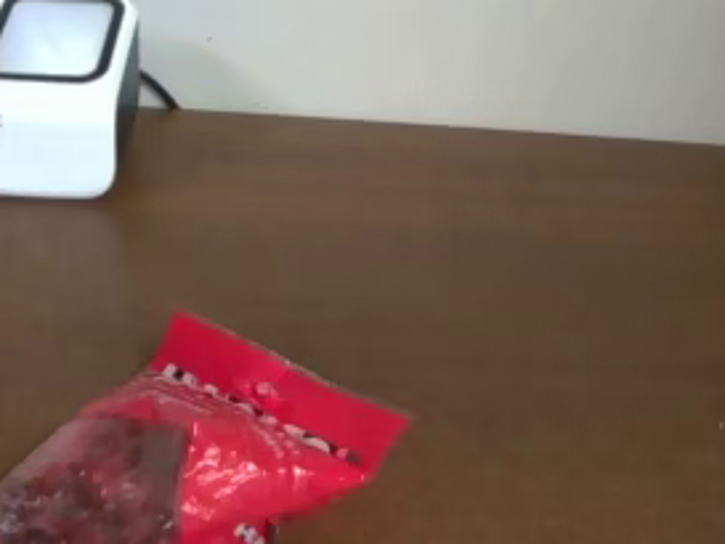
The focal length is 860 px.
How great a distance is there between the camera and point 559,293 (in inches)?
17.82

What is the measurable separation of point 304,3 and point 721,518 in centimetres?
41.6

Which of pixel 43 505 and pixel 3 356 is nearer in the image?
pixel 43 505

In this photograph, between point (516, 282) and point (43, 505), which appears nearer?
point (43, 505)

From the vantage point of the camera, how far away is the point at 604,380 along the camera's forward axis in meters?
0.393

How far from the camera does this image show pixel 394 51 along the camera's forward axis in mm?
605

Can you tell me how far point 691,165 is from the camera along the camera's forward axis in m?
0.604

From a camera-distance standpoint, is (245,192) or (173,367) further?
(245,192)

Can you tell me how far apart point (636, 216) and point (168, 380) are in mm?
324

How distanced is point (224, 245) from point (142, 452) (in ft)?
0.646

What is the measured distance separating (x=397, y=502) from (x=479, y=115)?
1.230 feet

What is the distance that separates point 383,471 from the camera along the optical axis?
0.337m

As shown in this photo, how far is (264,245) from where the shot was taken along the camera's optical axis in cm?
46.9

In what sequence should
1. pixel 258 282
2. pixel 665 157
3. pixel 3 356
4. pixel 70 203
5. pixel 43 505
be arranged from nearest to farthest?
pixel 43 505 < pixel 3 356 < pixel 258 282 < pixel 70 203 < pixel 665 157

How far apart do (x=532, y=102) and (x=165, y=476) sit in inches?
17.40

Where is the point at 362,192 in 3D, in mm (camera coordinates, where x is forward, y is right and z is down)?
(533, 0, -50)

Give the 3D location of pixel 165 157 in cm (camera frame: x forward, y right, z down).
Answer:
(55.2, -12.7, -7.4)

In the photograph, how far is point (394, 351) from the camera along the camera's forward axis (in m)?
0.400

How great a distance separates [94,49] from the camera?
49.5cm

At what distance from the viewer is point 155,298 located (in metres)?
0.420

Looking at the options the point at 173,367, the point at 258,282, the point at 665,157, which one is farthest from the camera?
the point at 665,157

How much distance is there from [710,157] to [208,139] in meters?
0.359

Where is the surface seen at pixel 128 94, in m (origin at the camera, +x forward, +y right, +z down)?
(0.519, -0.143, -0.109)
